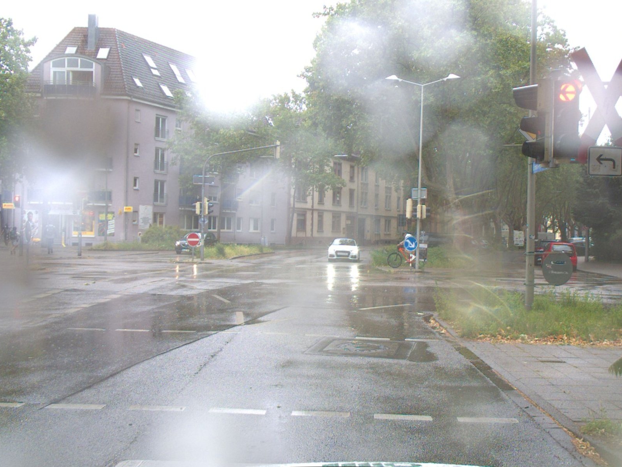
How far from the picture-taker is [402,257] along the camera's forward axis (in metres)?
30.7

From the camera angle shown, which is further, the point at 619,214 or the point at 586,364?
the point at 619,214

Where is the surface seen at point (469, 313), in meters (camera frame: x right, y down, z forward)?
(2.73, 1.32, 10.75)

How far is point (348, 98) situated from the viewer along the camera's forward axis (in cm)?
3520

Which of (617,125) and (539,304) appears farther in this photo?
(539,304)

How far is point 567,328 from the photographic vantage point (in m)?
9.30

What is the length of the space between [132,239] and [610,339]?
1939 inches

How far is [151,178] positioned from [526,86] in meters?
51.5

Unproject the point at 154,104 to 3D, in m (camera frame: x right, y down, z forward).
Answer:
(-13.61, -10.79, 55.49)

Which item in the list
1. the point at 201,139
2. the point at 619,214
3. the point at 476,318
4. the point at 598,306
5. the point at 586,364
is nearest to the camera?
the point at 586,364

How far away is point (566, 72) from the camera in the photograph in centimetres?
696

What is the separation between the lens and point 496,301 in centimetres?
1083

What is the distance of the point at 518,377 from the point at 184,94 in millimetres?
52618

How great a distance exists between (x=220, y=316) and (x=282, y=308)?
1856 centimetres

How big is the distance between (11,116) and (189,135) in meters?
22.7

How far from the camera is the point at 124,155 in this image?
53394 millimetres

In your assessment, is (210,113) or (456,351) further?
(210,113)

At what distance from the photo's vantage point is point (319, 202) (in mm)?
78447

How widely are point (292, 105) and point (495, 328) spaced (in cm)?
5778

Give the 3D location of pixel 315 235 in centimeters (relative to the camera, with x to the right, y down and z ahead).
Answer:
(56, 19, 7801)

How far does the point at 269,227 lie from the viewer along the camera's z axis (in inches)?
2769

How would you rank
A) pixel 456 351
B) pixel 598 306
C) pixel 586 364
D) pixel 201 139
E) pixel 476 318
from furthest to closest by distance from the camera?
pixel 201 139, pixel 598 306, pixel 476 318, pixel 456 351, pixel 586 364

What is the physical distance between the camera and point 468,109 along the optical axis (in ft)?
117
